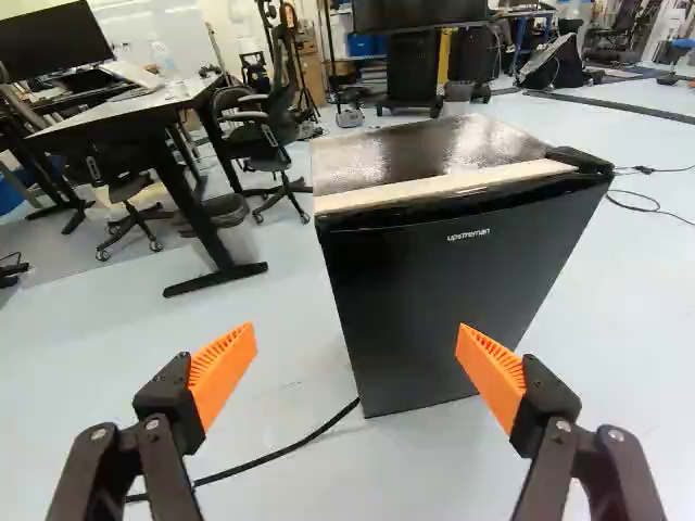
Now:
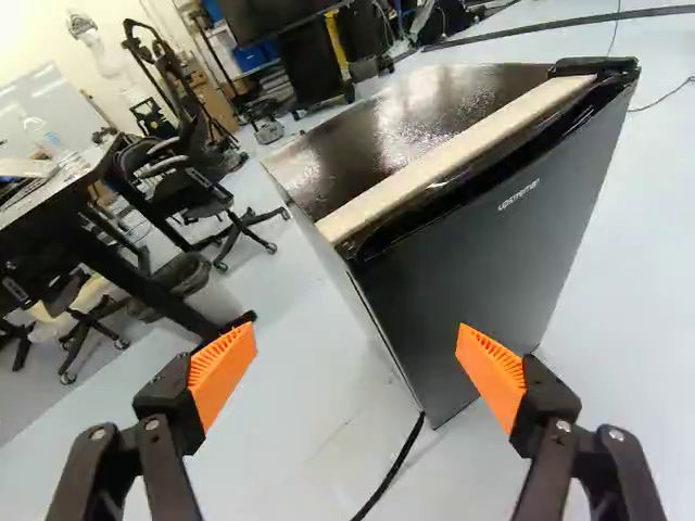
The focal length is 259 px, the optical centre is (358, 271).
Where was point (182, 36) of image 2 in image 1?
[310, 6]
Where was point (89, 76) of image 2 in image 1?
[218, 12]
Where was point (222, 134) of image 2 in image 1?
[308, 104]
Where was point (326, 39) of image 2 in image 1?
[435, 52]
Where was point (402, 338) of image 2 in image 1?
[347, 308]
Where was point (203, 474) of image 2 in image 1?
hidden
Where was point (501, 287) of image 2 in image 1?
[446, 308]
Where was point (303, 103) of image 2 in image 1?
[391, 103]
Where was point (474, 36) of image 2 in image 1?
[578, 96]
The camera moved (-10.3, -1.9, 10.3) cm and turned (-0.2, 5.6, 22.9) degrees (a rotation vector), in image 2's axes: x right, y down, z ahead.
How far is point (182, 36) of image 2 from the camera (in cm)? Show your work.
In image 1: (310, 6)
Lens distortion: too large to triangulate
Depth by eye ≈ 306.9 cm
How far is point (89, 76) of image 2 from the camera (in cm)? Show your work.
In image 1: (218, 12)
Lens distortion: too large to triangulate
Depth by eye ≈ 257.8 cm
